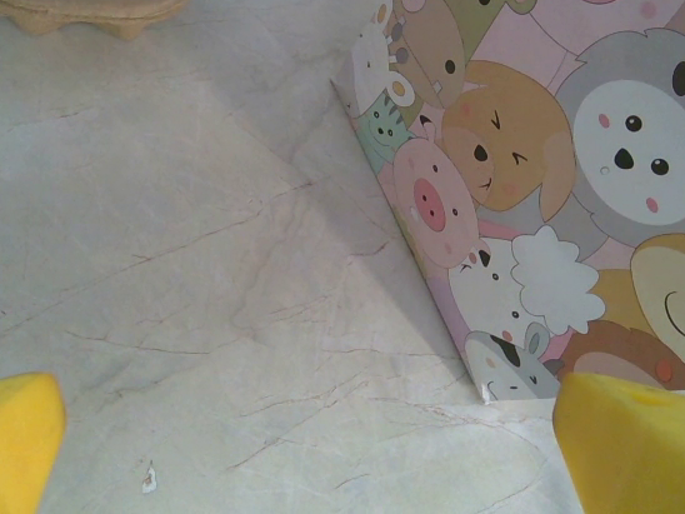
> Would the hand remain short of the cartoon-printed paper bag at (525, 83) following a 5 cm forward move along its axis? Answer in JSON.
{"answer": true}
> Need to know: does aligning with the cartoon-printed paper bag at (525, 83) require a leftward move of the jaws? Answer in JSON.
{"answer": false}
